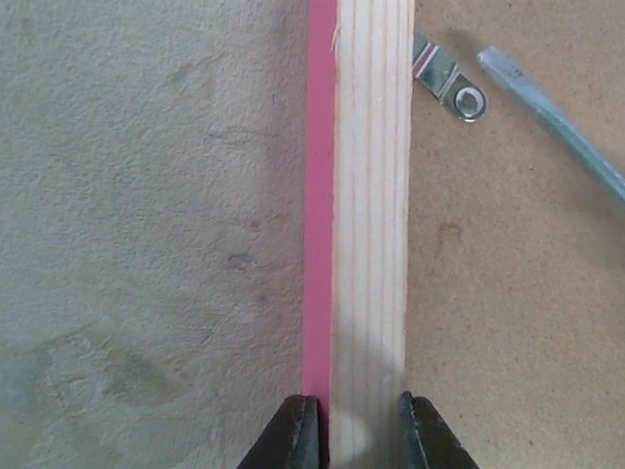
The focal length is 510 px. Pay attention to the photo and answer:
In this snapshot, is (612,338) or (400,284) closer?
(400,284)

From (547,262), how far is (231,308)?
0.221 feet

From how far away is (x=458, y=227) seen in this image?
0.330ft

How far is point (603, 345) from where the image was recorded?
0.361 feet

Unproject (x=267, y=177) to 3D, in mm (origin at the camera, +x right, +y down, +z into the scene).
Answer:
(-9, -11, 101)

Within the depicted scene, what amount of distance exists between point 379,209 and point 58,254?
2.24 inches

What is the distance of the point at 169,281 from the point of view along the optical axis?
0.317 ft

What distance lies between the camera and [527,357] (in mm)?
105

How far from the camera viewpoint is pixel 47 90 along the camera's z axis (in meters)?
0.090

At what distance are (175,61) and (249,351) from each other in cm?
5.7

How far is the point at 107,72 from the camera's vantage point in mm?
92

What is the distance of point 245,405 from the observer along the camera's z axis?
0.101m

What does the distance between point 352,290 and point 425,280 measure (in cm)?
2.4

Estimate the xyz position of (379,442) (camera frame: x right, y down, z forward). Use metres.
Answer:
(0.011, 0.035, 0.083)

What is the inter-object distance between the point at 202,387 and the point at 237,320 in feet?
0.048

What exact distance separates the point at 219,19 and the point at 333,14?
25 mm

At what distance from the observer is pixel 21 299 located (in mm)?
90

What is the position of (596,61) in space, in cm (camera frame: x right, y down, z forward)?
(6.4, -3.9, 10.9)

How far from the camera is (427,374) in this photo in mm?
101

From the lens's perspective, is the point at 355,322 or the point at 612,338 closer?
the point at 355,322
